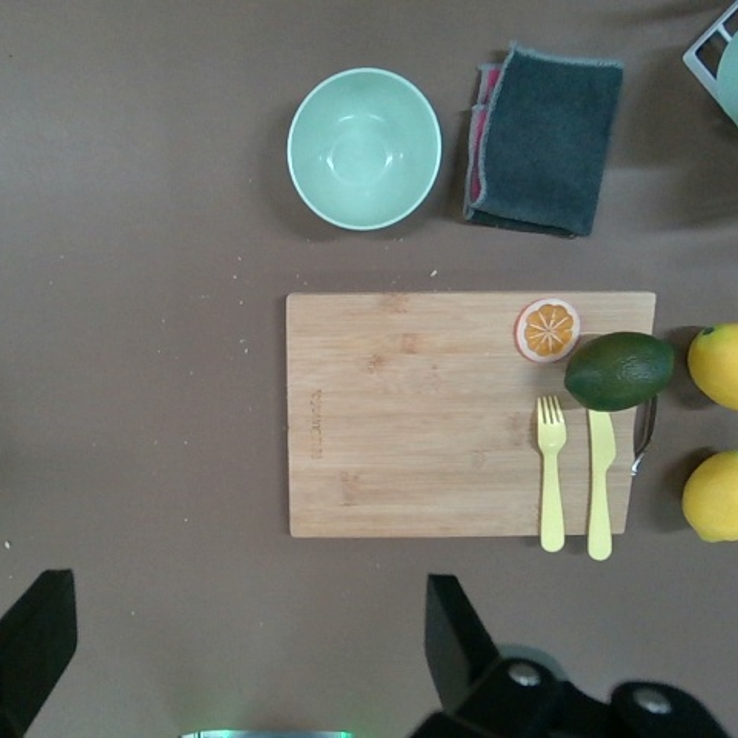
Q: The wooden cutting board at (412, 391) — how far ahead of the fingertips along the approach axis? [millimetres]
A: about 386 millimetres
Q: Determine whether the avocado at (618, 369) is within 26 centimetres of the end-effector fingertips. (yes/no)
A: no
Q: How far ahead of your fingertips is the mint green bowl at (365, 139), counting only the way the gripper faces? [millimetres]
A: about 360 millimetres
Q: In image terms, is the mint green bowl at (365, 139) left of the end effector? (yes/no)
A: no
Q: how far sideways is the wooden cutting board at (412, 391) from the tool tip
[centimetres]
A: right 12.2 centimetres
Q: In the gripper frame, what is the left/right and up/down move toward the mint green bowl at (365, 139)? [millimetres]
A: right 72 millimetres; up 214 millimetres
